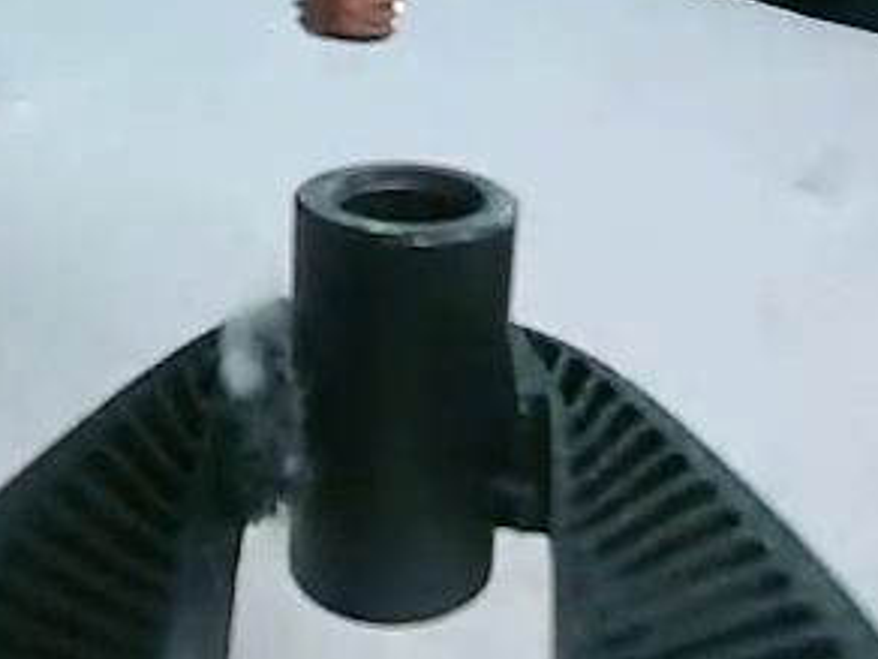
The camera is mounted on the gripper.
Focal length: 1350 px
Teleop here, how wide is the sleeve so I can set the jaws? -> 0.020 metres
wondering how long the sleeve is -> 0.042 metres
